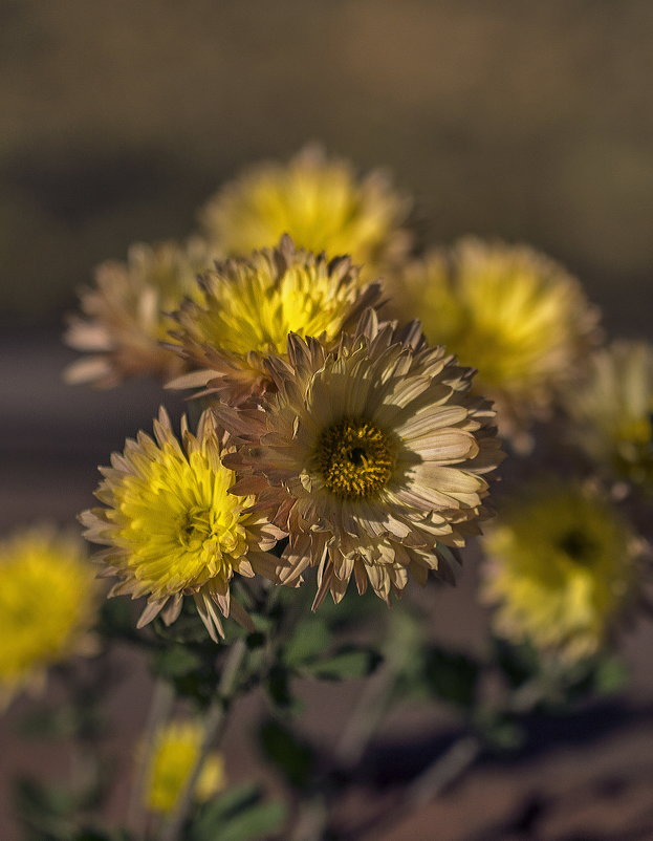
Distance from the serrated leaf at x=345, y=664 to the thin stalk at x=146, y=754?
As the crow flies, the thin stalk at x=146, y=754 to the serrated leaf at x=345, y=664 is 8.1 centimeters.
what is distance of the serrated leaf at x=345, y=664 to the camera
Relative to the camera, the serrated leaf at x=345, y=664 sits at a depth of 26.1 centimeters.
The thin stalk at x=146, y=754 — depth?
Looking through the camera, the thin stalk at x=146, y=754 is about 31.7 centimeters away.
